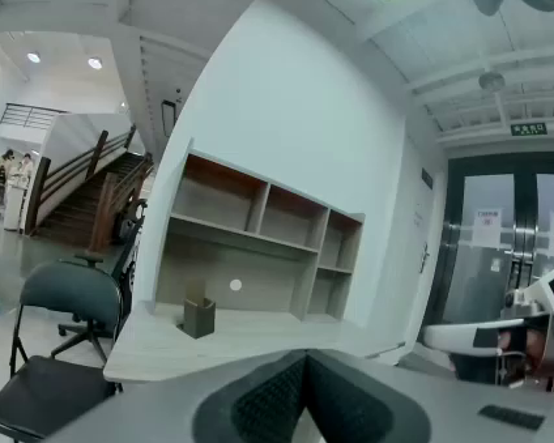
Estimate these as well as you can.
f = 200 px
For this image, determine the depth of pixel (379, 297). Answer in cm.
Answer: Approximately 129.3cm
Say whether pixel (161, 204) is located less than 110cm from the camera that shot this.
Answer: Yes
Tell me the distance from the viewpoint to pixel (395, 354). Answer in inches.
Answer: Approximately 56.0in
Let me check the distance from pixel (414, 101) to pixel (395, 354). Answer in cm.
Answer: Approximately 255.6cm
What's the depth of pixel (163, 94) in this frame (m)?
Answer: Approximately 2.623m
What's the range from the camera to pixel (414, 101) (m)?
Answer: Approximately 1.583m
